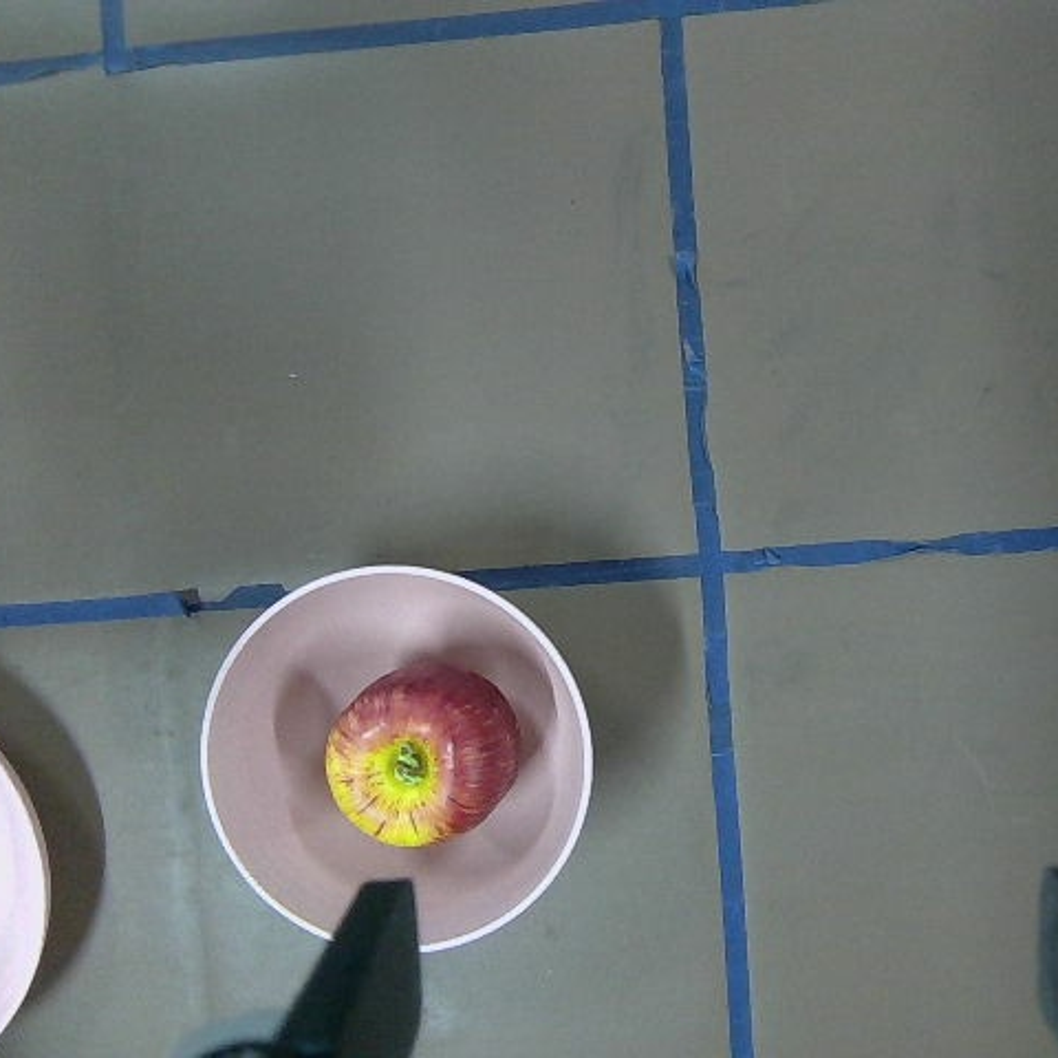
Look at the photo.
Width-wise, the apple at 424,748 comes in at 7.4cm.
